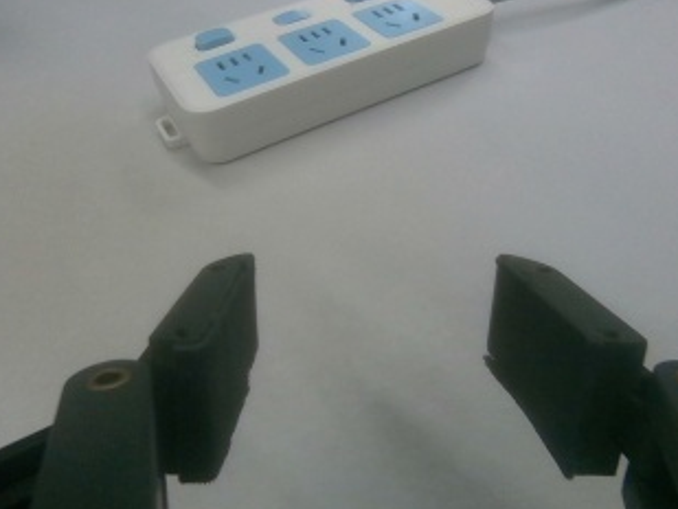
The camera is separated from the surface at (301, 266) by 0.18 m.
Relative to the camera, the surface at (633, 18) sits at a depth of 0.29 m.
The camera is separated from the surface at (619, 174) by 0.20 m.
